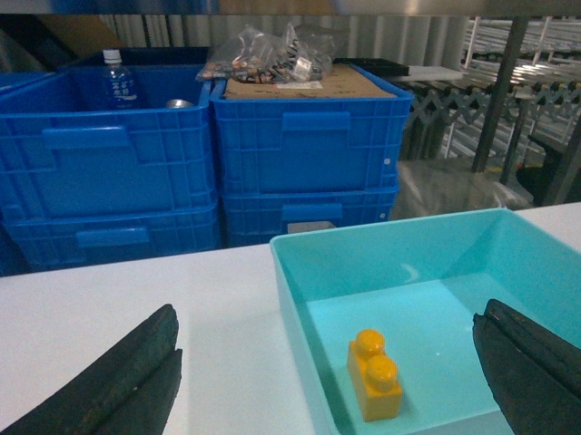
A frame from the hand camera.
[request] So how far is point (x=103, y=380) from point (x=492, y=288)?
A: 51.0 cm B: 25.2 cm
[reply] A
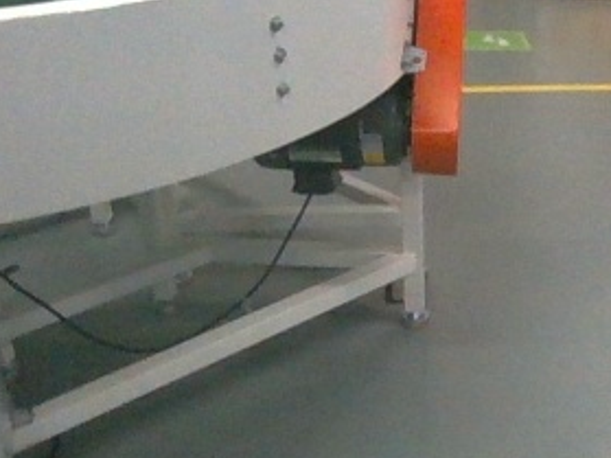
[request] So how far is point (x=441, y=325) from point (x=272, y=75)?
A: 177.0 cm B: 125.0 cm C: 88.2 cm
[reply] C
